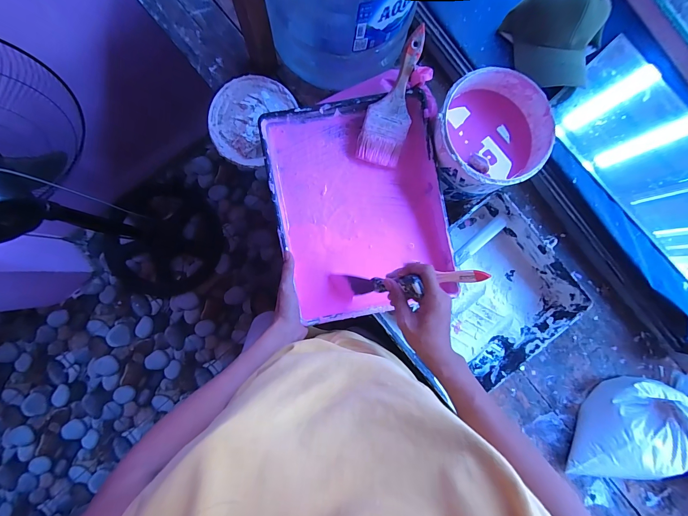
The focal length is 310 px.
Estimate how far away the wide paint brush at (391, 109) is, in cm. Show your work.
Edge pixels: (422, 22), (375, 164)
True size across the view: about 24.0 cm
Size in the image = sqrt((422 - 375)^2 + (164 - 22)^2) = 150 px
Depth = focal length * true size / size in the image = 310 * 24.0 / 150 = 49.6 cm
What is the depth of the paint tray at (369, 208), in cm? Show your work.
Edge pixels: (338, 101), (377, 312)
True size across the view: about 36.5 cm
Size in the image = sqrt((377 - 338)^2 + (312 - 101)^2) = 215 px
Depth = focal length * true size / size in the image = 310 * 36.5 / 215 = 52.6 cm
